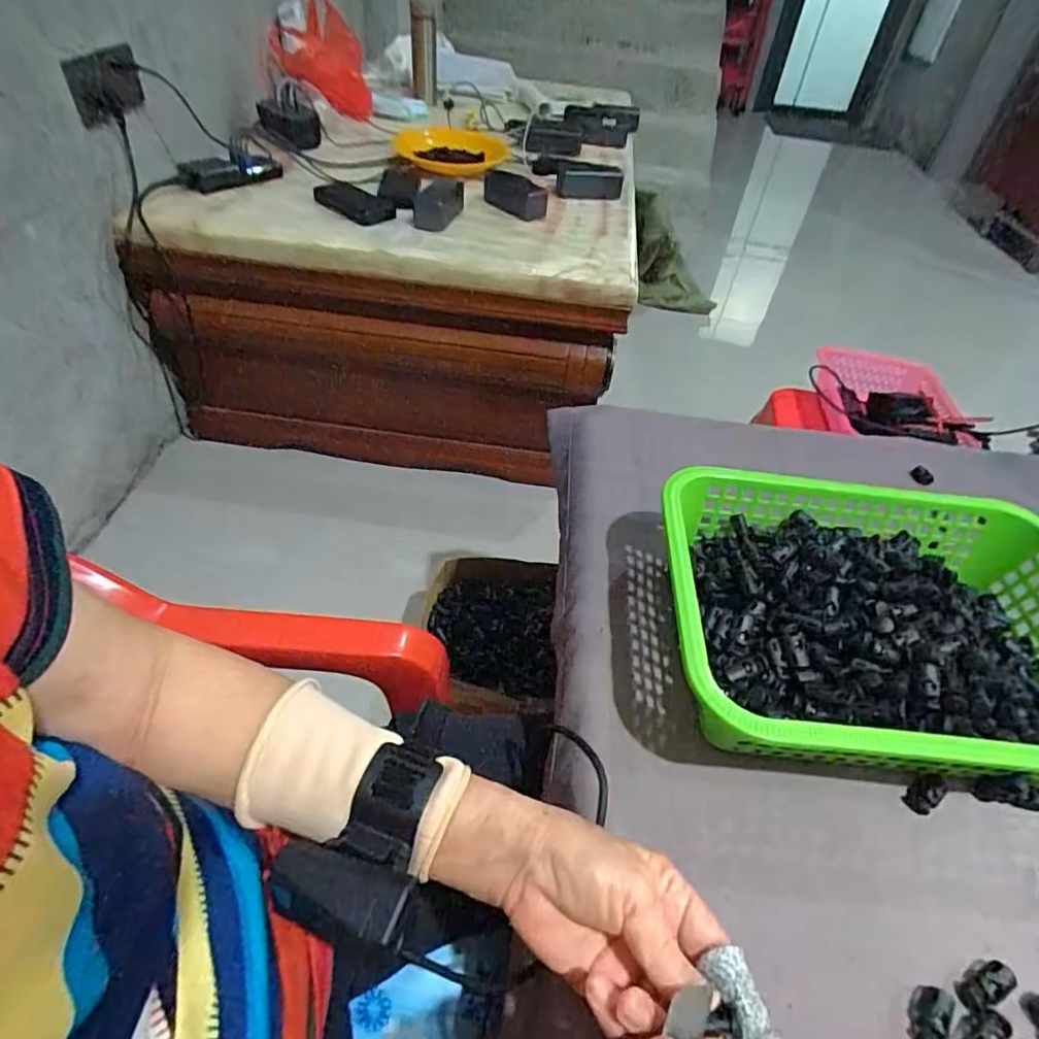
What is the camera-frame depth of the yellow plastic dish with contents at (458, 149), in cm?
123.7
